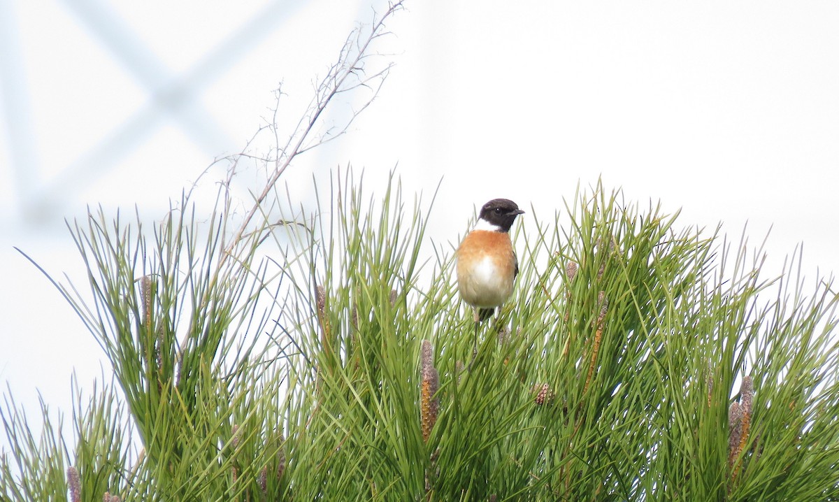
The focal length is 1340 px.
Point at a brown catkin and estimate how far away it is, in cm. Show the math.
Location: (428, 389)
Endpoints: (427, 340), (427, 440)
Apparent span = 440 - 340 = 100 px
True span ≈ 8.5 cm
Distance = focal length · true span / apparent span = 1340 · 8.5 / 100 = 113.9 cm
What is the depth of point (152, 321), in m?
1.221
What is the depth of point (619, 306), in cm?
130.0
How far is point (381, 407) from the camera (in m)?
1.179
